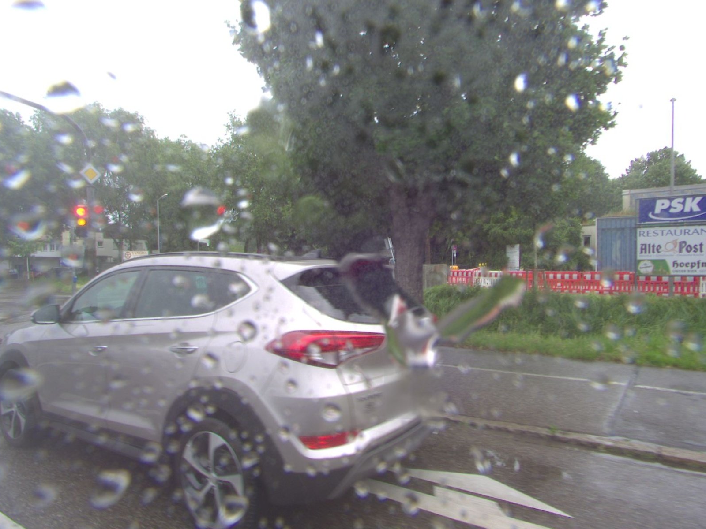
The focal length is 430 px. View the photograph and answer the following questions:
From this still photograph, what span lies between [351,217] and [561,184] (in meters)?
4.06

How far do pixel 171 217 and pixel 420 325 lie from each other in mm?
45383

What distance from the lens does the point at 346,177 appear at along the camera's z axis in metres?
9.23

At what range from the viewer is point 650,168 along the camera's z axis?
5225 centimetres

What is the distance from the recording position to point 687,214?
12.8 meters

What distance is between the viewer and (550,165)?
7543 mm

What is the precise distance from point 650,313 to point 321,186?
32.3ft

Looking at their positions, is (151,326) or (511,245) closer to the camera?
(151,326)

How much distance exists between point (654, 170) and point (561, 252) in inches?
1177

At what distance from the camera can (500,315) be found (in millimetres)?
13618

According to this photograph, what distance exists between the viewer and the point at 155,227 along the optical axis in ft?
144

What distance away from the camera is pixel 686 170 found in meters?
48.5

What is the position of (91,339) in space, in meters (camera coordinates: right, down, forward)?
(-1.94, 0.53, 3.24)

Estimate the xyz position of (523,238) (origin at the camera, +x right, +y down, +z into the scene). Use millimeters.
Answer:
(12513, -1853, 31623)

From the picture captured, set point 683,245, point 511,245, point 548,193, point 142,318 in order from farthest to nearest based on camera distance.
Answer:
point 511,245, point 683,245, point 548,193, point 142,318

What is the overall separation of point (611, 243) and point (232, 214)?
159ft

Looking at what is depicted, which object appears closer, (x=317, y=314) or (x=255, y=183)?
(x=317, y=314)

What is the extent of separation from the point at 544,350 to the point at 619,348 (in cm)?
114

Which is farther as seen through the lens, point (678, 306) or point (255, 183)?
point (255, 183)

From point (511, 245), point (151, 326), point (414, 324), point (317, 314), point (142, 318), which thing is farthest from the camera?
point (511, 245)

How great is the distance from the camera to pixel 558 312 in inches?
509

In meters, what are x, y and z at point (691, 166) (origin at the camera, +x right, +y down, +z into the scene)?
(41.82, -11.62, 52.95)

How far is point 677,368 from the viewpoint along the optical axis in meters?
6.17
